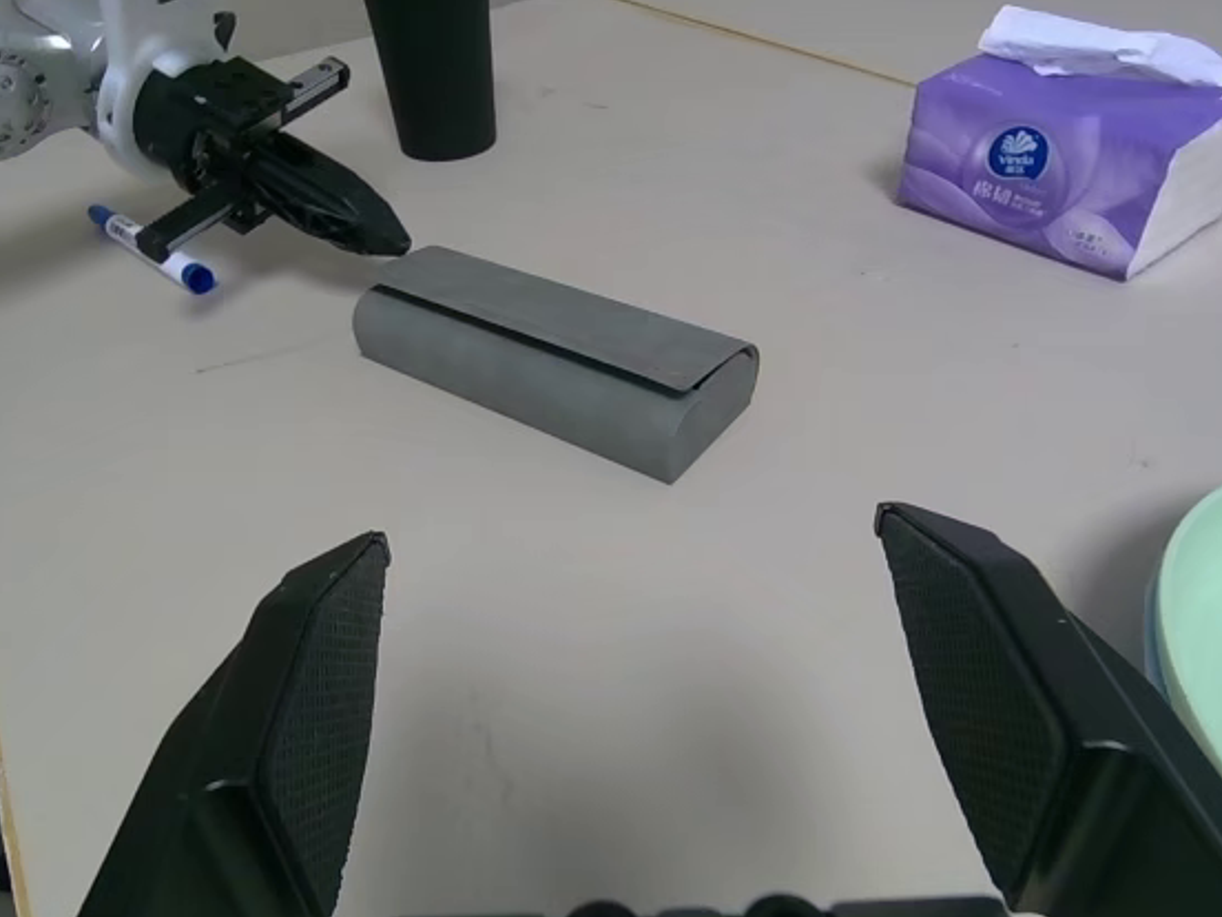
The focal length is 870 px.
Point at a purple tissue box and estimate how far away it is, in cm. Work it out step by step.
Location: (1088, 145)
Edge pixels: (1046, 256), (1121, 31)
Apparent size = √((1121 − 1046)² + (256 − 31)²) = 237 px
Actual size ≈ 9.9 cm
Depth = focal length × actual size ÷ apparent size = 870 × 9.9 ÷ 237 = 36.3 cm
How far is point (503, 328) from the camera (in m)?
0.328
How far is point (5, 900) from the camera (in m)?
0.398
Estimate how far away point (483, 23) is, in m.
0.493
